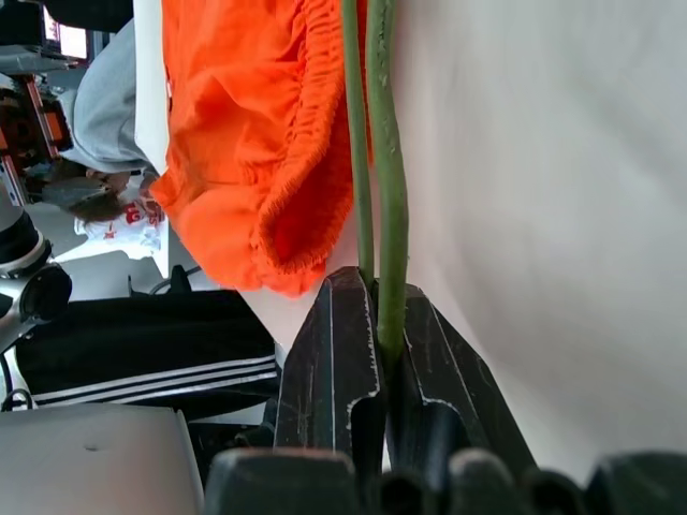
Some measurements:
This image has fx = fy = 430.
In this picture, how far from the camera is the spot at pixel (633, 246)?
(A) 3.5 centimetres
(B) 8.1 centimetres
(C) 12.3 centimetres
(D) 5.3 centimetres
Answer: B
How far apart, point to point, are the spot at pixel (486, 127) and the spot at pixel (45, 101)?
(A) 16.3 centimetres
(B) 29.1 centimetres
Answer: B
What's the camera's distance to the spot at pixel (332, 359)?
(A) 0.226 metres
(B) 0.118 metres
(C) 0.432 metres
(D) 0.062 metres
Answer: D
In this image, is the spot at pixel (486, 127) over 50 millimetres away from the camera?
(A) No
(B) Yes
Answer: B
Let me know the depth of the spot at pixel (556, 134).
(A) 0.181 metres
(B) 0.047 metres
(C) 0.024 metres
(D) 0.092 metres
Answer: D
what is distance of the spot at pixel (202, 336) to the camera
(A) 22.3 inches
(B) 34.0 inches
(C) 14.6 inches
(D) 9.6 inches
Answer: B
